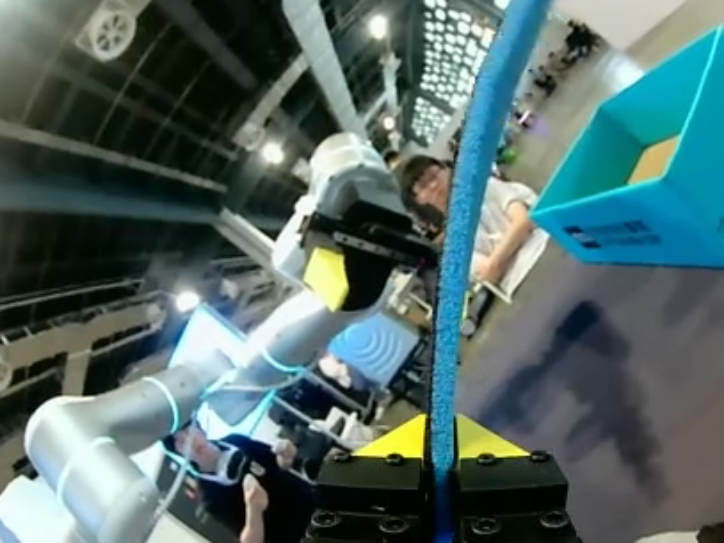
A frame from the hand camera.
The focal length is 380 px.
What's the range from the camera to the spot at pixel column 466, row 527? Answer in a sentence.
Its depth is about 0.2 feet.
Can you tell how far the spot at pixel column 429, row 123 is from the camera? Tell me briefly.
Close to 24.6 feet.
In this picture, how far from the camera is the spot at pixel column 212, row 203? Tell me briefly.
Roughly 20.8 feet.
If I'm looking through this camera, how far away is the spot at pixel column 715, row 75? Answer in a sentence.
That's 0.7 feet.
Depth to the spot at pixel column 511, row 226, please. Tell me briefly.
Approximately 5.0 feet.
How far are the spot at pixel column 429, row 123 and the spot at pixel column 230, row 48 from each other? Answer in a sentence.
I'd say 14.9 feet.
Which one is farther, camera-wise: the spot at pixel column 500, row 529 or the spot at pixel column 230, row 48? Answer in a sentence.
The spot at pixel column 230, row 48 sits farther back.
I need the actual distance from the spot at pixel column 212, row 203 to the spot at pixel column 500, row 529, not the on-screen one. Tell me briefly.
approx 22.9 feet
